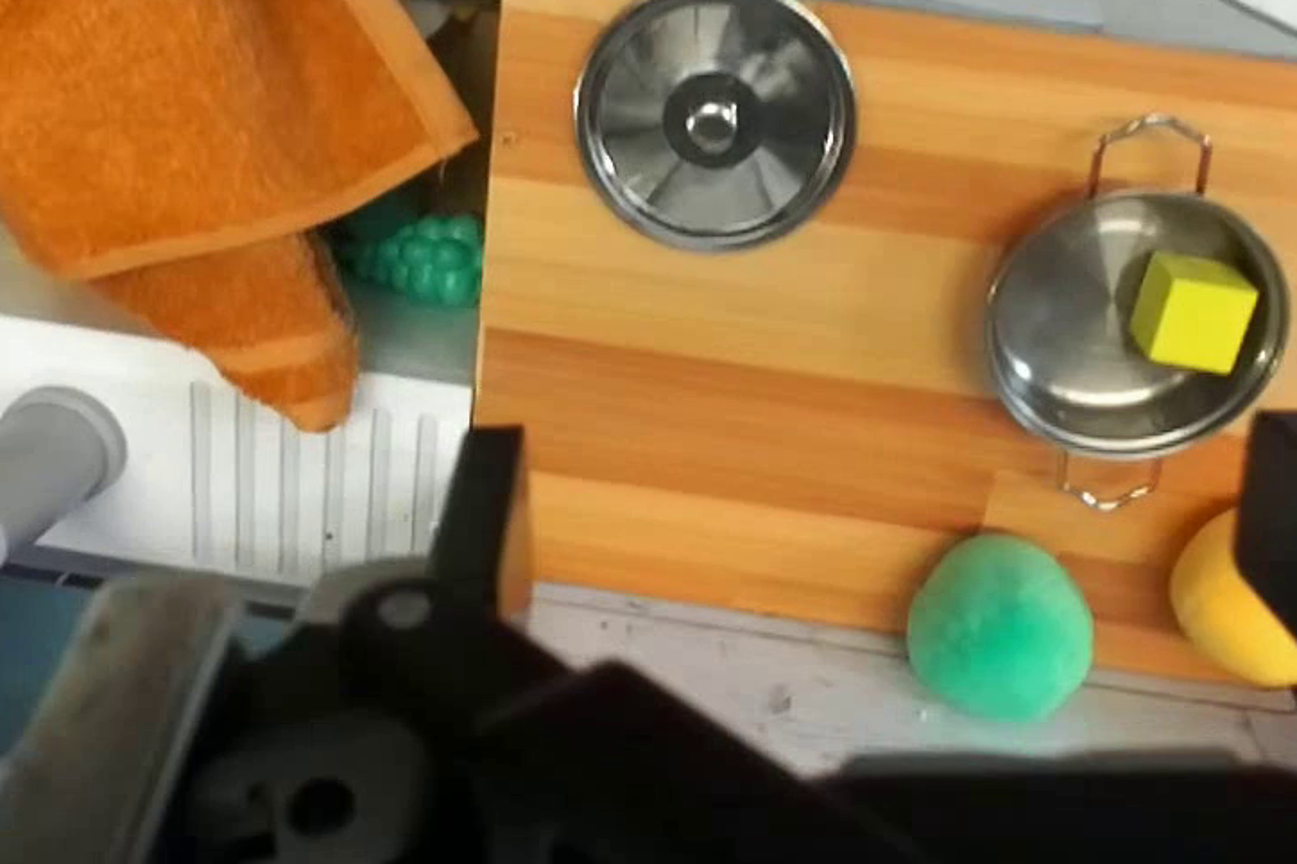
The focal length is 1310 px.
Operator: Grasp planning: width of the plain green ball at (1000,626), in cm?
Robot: 7.7 cm
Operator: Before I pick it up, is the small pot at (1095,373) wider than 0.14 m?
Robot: no
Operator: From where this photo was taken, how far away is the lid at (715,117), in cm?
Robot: 49.1 cm
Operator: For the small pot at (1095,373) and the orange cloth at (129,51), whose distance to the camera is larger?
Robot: the small pot
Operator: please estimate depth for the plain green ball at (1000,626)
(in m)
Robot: 0.532 m
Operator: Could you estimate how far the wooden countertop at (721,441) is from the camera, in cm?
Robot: 55.9 cm
